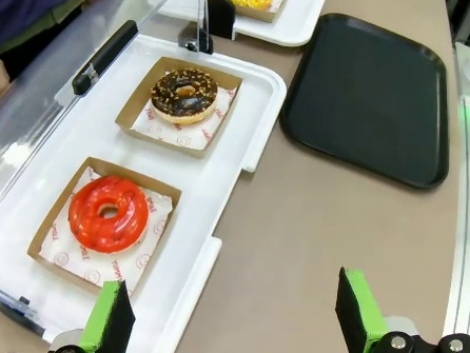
**Question:** What's the minimum gripper opening that fits around the red-glazed donut in m? Digits only.
**Answer:** 0.091

**Question:** From this vantage point, how far off is the white tray at pixel [168, 292] in m? Digits only.
**Answer:** 0.397

**Question:** Please give distance of the shallow brown cardboard holder at pixel [102, 168] from the red-glazed donut at pixel [102, 234]. [m] Digits only.
**Answer:** 0.096

**Question:** How far does the red-glazed donut lie from the point of view of this shot in m? Digits only.
**Answer:** 0.399

**Question:** From the camera's point of view, which is nearer: the black tray at pixel [365, 104] or the shallow brown cardboard holder at pixel [102, 168]?
**Answer:** shallow brown cardboard holder

